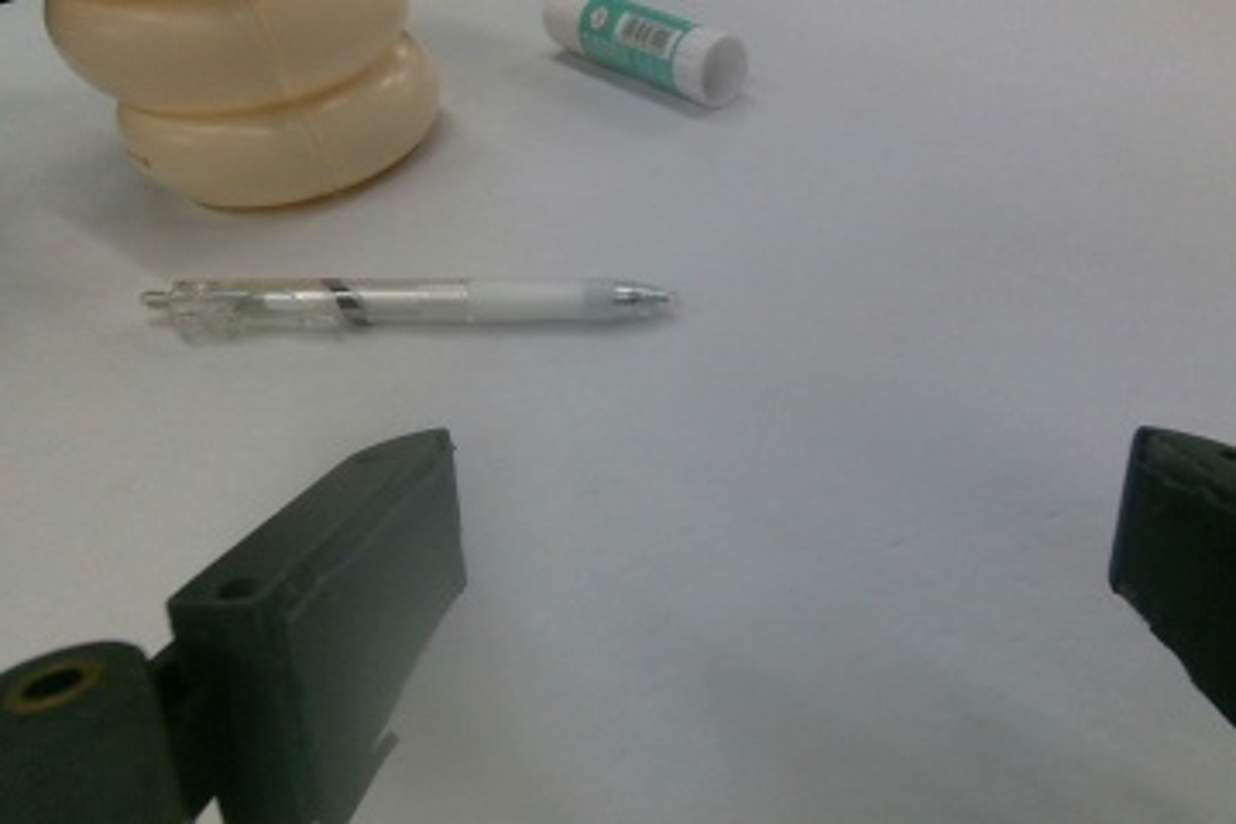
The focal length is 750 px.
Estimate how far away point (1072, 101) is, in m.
0.261
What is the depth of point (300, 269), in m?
0.222
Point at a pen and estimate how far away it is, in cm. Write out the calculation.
Position in the image: (218, 307)
Edges: (149, 307), (667, 307)
Span in pixels = 667 − 149 = 518 px
Actual span ≈ 14.6 cm
Distance = focal length × actual span ÷ span in pixels = 750 × 14.6 ÷ 518 = 21.1 cm
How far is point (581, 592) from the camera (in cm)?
14.2
